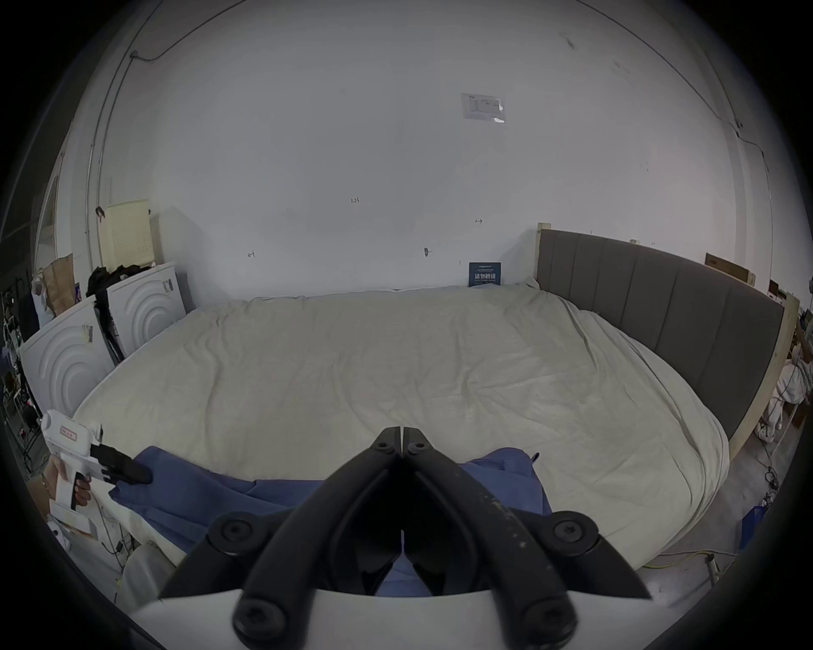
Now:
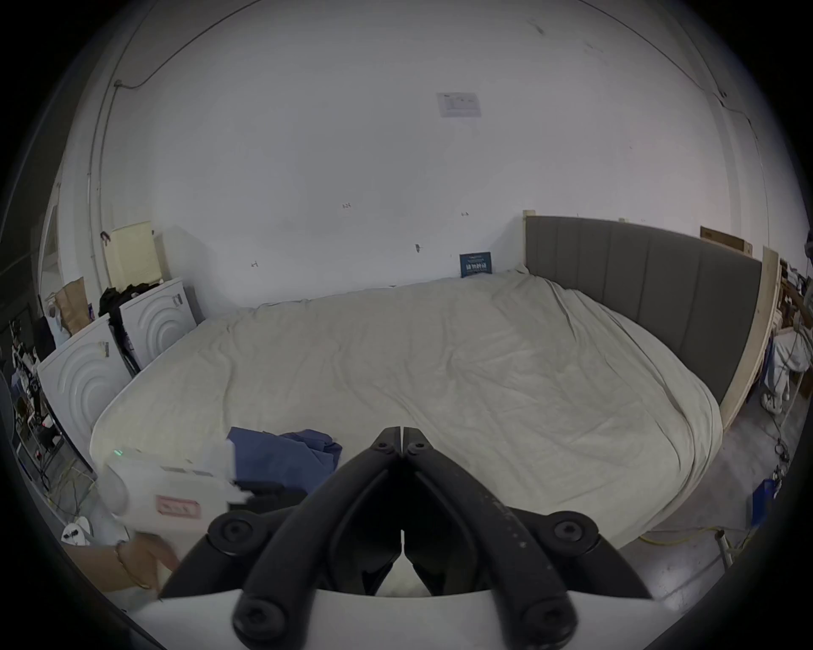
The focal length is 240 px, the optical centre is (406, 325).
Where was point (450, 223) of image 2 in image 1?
[462, 229]
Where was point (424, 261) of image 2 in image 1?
[433, 267]
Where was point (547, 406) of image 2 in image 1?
[571, 442]
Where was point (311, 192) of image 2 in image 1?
[318, 183]
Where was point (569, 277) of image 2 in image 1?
[585, 298]
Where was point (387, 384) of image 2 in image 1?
[396, 408]
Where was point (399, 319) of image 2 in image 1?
[406, 329]
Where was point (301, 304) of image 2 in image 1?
[297, 301]
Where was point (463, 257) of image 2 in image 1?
[472, 265]
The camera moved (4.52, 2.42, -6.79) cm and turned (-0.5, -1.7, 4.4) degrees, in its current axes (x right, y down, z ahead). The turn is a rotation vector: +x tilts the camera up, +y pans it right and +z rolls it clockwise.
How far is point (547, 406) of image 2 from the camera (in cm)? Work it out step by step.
Match in image 1: (571, 442)
Lens distortion: too large to triangulate
Depth ≈ 37.1 cm
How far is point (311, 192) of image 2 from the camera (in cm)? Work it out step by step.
Match in image 1: (318, 183)
Lens distortion: too large to triangulate
Depth ≈ 108.6 cm
